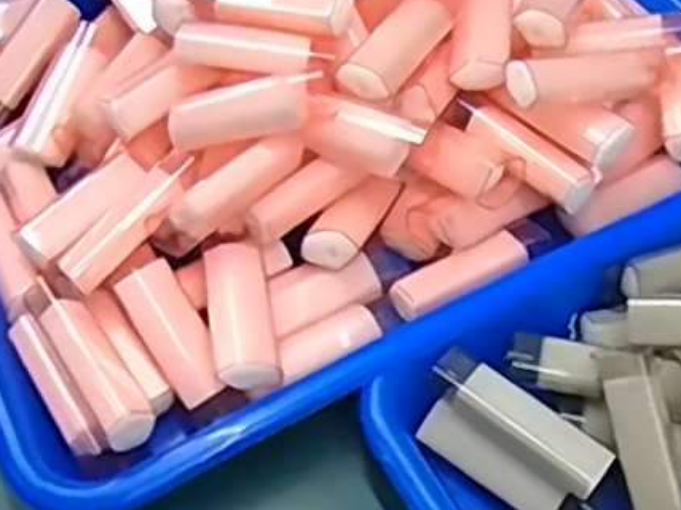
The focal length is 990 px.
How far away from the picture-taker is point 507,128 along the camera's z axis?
385mm

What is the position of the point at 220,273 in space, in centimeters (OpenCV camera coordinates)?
(-4.2, 0.6, 34.5)

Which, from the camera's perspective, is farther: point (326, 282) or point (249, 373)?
point (326, 282)

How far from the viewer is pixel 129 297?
0.339 metres

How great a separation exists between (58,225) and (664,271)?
216 millimetres

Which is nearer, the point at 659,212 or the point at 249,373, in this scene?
the point at 249,373

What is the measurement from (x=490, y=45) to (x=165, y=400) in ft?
0.581

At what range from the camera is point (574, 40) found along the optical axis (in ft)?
1.286

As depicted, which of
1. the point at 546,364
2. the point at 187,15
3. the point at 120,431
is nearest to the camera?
the point at 120,431

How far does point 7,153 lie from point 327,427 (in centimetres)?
16.6

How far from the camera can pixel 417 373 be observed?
338mm

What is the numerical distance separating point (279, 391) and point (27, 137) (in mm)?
150

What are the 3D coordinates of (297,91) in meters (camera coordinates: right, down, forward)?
(-0.015, -0.058, 0.352)

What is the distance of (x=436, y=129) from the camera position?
1.205ft

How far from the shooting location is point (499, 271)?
1.177ft

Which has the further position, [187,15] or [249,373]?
[187,15]

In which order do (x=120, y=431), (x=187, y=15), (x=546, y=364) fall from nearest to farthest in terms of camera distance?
(x=120, y=431), (x=546, y=364), (x=187, y=15)

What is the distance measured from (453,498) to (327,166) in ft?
0.405

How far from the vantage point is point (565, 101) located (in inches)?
14.70

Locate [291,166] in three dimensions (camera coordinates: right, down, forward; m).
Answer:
(-0.018, -0.032, 0.358)

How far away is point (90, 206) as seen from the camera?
1.157ft

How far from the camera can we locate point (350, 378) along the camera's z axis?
0.331 meters

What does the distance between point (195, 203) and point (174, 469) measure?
88 mm
